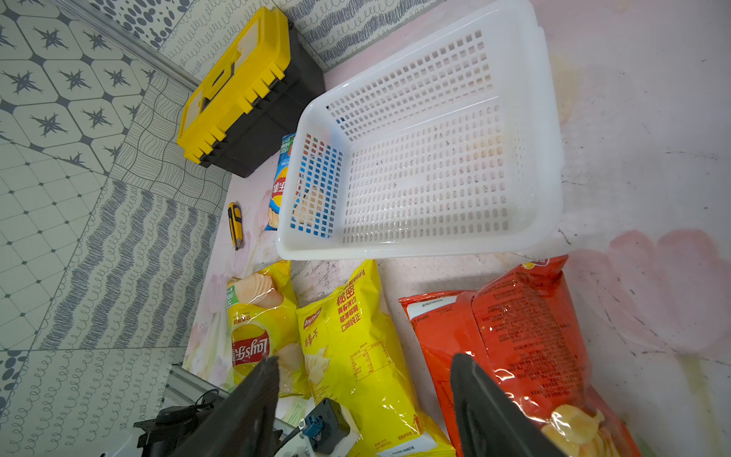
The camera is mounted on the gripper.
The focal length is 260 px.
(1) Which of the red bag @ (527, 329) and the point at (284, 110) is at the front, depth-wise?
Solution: the red bag @ (527, 329)
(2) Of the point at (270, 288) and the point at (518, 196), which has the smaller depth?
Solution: the point at (518, 196)
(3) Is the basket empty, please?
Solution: Yes, it's empty.
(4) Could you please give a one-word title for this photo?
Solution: Snacks
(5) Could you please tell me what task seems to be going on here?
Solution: Possibly putting chip bags into a basket.
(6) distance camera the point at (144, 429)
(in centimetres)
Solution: 38.3 centimeters
